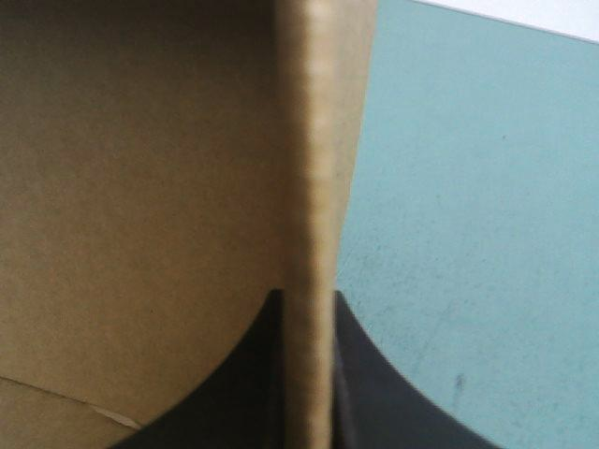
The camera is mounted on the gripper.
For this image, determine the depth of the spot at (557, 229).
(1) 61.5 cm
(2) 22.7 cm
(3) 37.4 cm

3

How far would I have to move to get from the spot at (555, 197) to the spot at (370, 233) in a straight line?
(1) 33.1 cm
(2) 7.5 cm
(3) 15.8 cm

3

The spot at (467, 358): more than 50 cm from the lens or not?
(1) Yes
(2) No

2

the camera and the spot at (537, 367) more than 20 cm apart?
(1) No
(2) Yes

2

